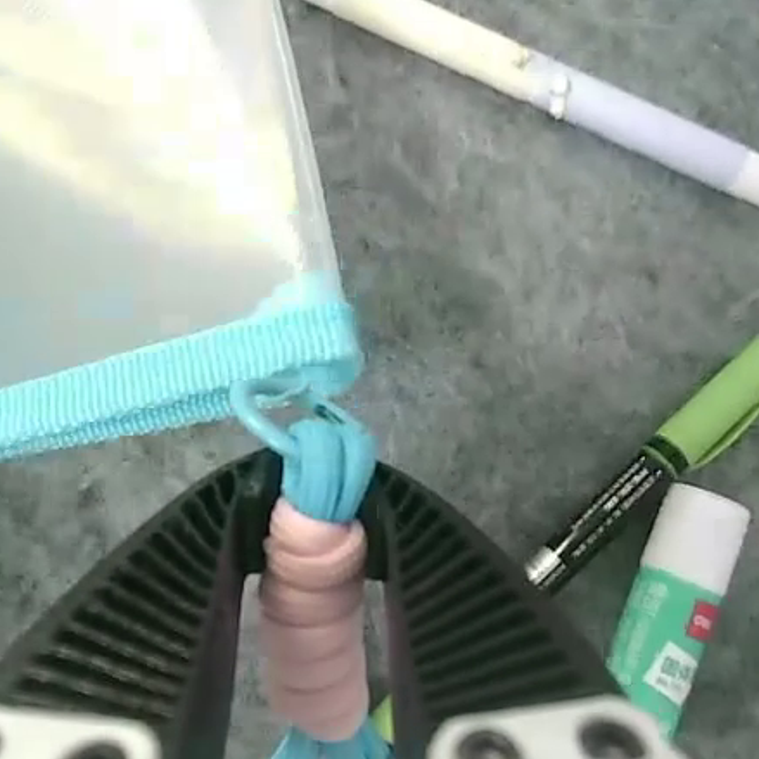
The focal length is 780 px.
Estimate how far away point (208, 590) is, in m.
0.100
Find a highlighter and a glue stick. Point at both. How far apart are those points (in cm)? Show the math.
Highlighter: at (528, 78), depth ≈ 21.4 cm
Glue stick: at (675, 602), depth ≈ 18.4 cm
Difference across the image ≈ 13.7 cm
Depth difference = 21.4 − 18.4 = 3.0 cm
Total distance = √(difference across the image² + depth difference²) = √(13.7² + 3.0²) = 14.0 cm
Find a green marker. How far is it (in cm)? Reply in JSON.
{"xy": [666, 459], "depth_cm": 19.9}
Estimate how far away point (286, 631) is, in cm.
11.8
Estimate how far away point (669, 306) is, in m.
0.210
